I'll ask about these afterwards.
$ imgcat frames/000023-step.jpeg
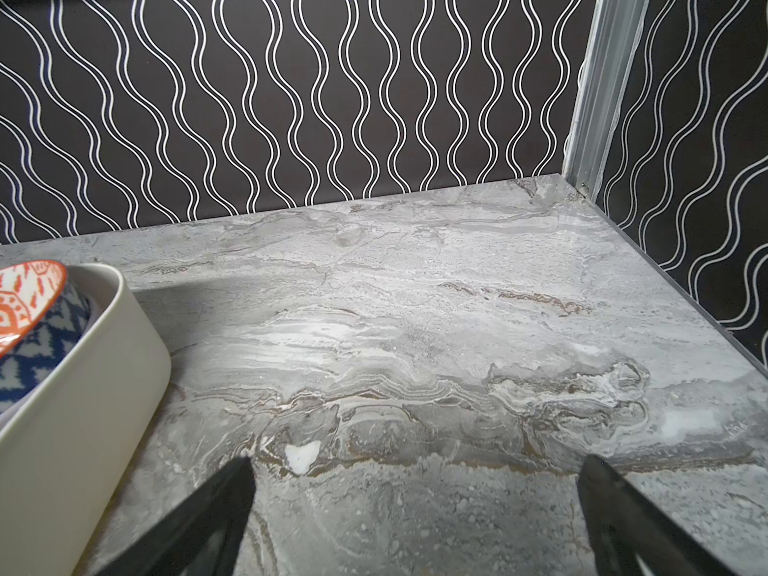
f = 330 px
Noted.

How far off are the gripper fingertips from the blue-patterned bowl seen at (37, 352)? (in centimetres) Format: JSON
{"estimate_cm": 19.9}
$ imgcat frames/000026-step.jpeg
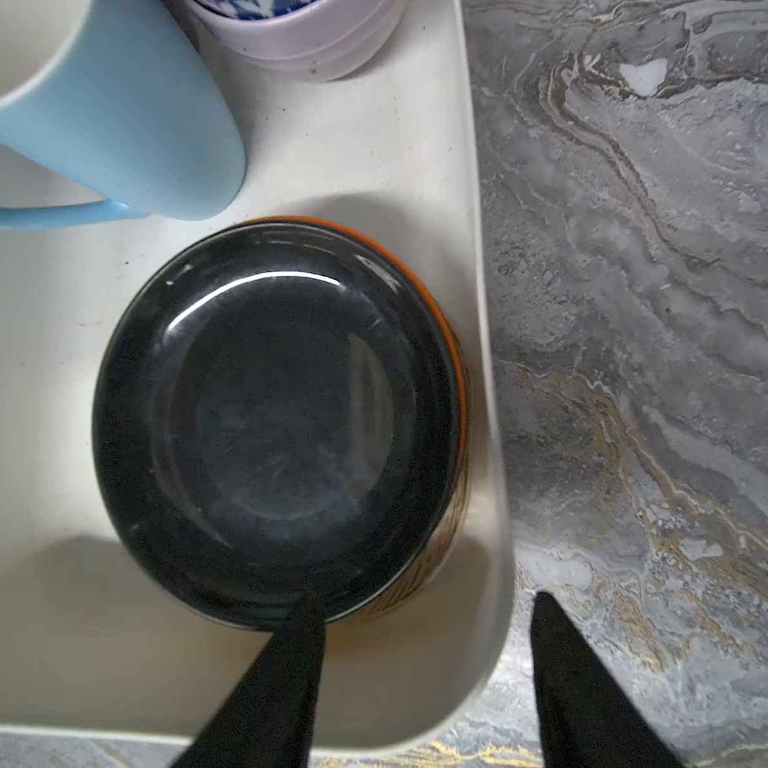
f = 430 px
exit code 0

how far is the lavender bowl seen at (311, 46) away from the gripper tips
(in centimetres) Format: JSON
{"estimate_cm": 19.5}
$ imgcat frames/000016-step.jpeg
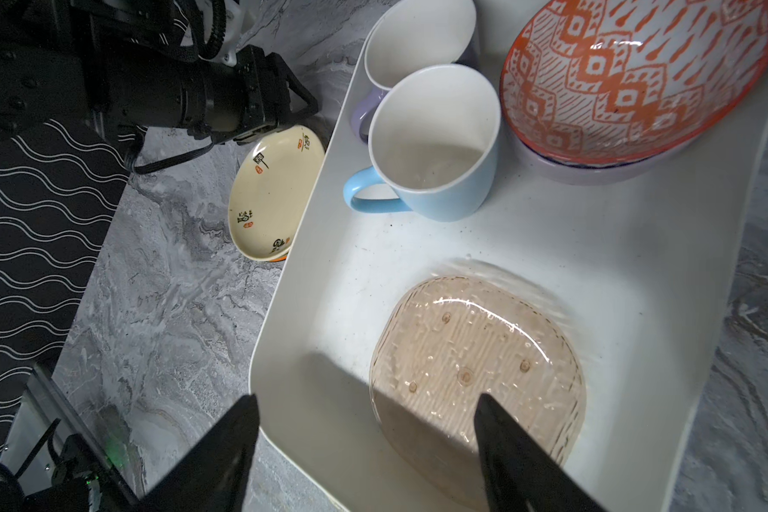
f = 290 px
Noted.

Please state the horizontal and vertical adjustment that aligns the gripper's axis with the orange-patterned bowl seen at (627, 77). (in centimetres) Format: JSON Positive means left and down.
{"left_cm": -18.2, "down_cm": -9.5}
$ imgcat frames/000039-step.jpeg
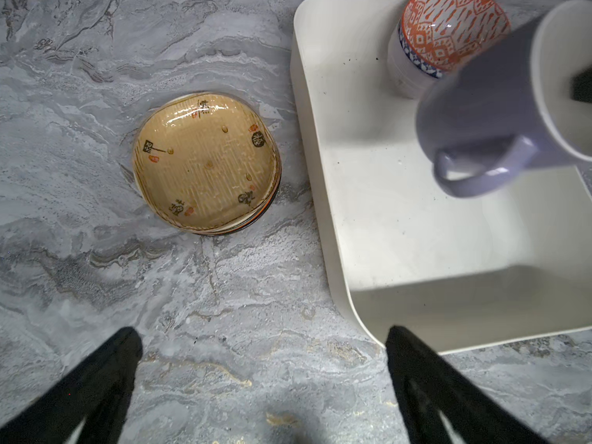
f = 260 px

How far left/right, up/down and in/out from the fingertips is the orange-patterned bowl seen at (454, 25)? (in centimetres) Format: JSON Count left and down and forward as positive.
{"left_cm": -24.8, "down_cm": -11.9, "forward_cm": 32.3}
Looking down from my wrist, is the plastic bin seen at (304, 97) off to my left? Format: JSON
{"estimate": false}
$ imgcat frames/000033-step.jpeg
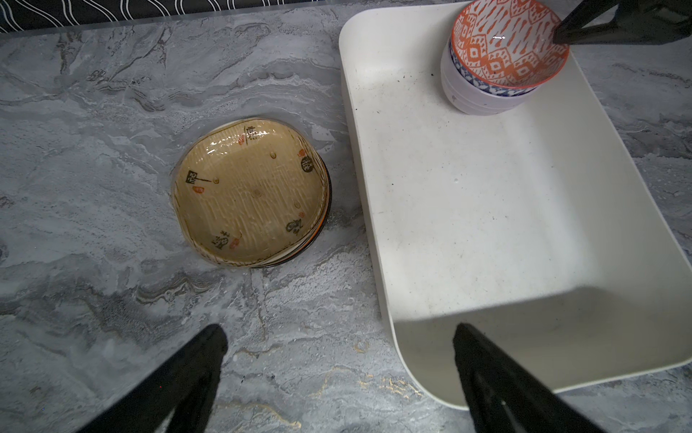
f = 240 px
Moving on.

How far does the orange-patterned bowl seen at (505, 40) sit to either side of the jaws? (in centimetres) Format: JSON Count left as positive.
{"left_cm": -21.0}
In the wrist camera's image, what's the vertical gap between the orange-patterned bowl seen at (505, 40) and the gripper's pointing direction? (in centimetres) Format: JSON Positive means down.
{"down_cm": -12.1}
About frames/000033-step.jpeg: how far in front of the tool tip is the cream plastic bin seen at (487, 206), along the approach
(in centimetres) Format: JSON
{"estimate_cm": 19.3}
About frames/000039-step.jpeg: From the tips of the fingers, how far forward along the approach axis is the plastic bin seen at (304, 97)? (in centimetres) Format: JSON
{"estimate_cm": 23.6}
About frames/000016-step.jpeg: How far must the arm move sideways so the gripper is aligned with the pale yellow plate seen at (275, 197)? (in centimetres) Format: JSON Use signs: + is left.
{"left_cm": 10.7}
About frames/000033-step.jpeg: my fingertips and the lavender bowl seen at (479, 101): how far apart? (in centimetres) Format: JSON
{"estimate_cm": 28.2}
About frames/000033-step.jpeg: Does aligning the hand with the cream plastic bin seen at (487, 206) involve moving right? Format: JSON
{"estimate": true}
